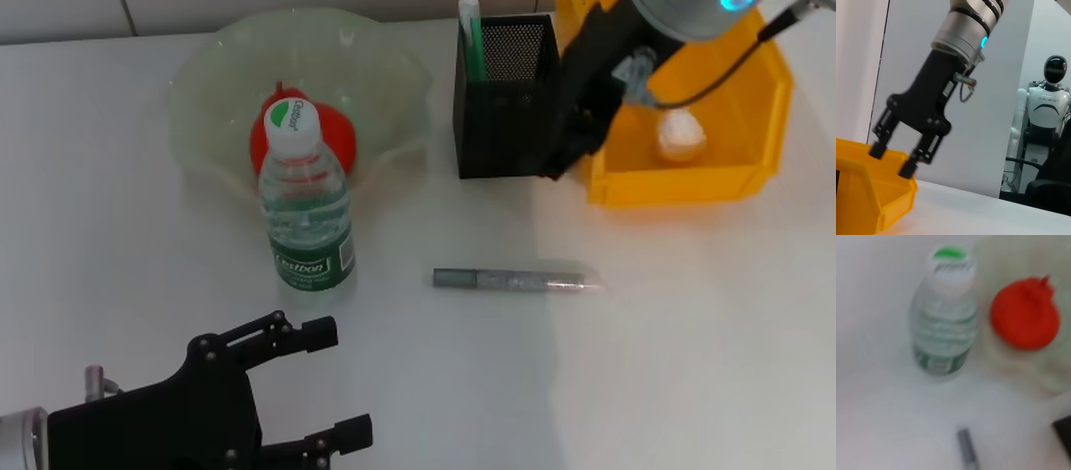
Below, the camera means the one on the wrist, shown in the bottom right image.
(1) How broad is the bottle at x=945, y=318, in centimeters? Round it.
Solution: 6cm
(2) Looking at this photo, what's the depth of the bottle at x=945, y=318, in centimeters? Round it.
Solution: 22cm
